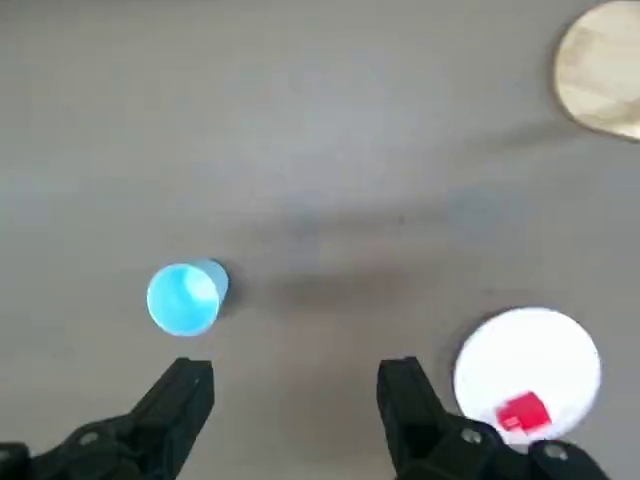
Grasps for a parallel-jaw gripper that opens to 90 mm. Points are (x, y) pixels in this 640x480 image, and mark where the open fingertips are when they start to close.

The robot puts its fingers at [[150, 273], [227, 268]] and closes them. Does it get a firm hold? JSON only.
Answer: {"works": true}

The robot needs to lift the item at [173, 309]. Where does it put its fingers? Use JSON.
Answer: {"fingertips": [[175, 258], [225, 312]]}

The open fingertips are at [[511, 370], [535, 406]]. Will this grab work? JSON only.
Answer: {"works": false, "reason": "finger_hits_object"}

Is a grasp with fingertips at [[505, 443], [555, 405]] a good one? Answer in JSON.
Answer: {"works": true}

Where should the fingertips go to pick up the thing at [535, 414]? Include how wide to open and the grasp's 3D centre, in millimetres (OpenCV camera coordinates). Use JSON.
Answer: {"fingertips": [[514, 400], [540, 434]], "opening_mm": 60, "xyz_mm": [265, 225, 498]}

